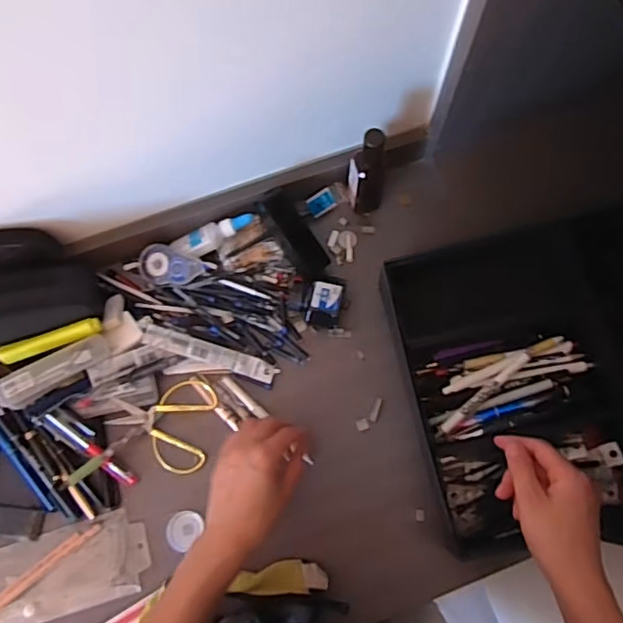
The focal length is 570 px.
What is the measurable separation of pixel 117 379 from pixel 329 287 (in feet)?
0.852

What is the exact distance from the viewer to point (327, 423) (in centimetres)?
65.1

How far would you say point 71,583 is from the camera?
0.604m

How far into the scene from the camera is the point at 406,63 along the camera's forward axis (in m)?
0.597

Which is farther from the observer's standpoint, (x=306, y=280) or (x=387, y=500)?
(x=306, y=280)

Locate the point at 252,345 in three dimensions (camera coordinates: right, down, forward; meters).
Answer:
(-0.069, 0.040, 0.667)

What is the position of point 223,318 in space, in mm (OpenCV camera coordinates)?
(-104, 8, 671)

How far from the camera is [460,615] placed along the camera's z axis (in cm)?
121.9

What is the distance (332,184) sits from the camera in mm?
700

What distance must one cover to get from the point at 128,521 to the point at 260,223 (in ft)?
1.198

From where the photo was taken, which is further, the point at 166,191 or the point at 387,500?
the point at 166,191

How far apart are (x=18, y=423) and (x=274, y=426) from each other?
279 mm

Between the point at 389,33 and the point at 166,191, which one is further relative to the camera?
the point at 166,191

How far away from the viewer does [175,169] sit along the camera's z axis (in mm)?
703

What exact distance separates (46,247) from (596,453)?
626 millimetres

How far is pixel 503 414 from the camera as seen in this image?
588 millimetres

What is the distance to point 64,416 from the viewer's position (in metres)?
0.624

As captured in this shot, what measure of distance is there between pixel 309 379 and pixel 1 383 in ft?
1.066

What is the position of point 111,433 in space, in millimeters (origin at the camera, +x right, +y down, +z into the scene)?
(-224, 137, 640)

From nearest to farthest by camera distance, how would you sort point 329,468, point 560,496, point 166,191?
point 560,496
point 329,468
point 166,191

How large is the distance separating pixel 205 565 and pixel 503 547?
30.9cm

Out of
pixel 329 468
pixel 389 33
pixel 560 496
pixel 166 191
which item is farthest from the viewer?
pixel 166 191

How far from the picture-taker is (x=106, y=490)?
622 millimetres
